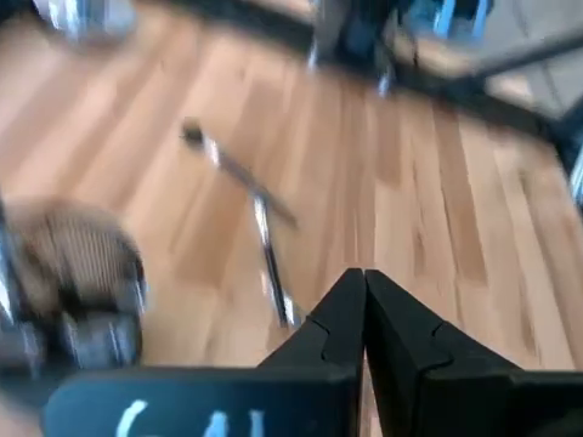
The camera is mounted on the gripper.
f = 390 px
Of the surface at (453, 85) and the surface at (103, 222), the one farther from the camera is the surface at (453, 85).
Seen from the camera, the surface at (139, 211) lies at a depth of 34.0 centimetres.
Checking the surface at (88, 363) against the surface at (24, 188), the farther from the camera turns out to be the surface at (24, 188).
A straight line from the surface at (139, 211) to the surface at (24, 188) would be 8.4 centimetres long.
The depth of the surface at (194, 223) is 34.8 centimetres.
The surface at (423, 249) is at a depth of 39.8 centimetres.
